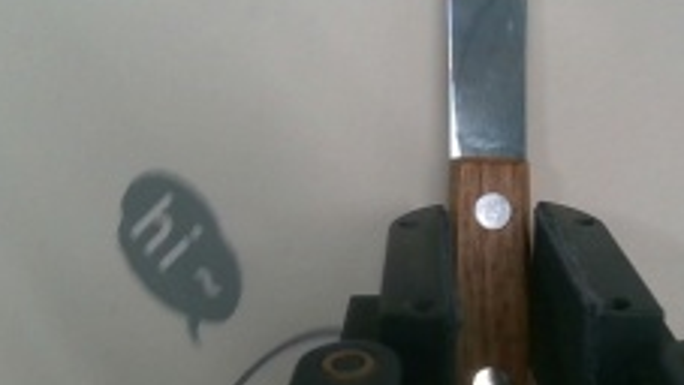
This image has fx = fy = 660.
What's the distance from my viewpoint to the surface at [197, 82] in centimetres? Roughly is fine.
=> 13 centimeters
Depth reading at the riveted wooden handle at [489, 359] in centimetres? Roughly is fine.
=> 9 centimeters
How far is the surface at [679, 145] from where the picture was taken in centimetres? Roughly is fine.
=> 11 centimeters
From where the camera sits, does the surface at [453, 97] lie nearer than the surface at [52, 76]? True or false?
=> True
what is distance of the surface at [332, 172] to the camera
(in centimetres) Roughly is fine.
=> 12 centimeters
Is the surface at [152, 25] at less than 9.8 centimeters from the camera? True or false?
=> False
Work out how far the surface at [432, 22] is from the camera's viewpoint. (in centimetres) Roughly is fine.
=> 12 centimeters
